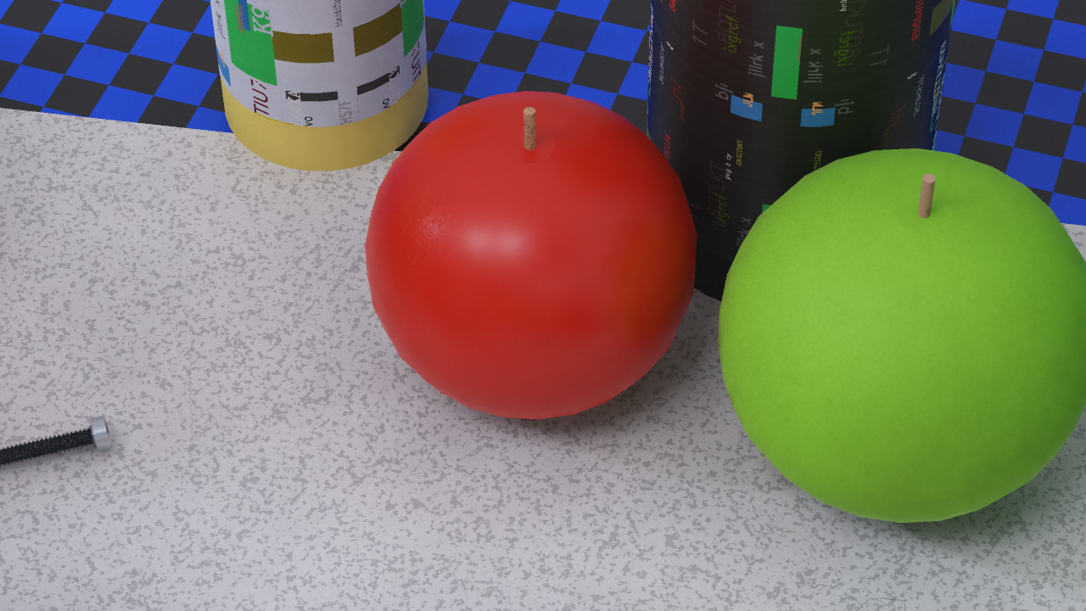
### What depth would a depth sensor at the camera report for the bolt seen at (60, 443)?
60.3 cm

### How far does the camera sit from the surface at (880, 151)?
57.5 cm

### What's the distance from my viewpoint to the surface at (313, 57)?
63.8 cm

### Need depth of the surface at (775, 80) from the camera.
58.0 cm

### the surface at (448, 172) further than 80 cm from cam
No

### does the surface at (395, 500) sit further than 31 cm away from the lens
Yes

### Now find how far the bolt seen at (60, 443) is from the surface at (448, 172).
10.7 cm

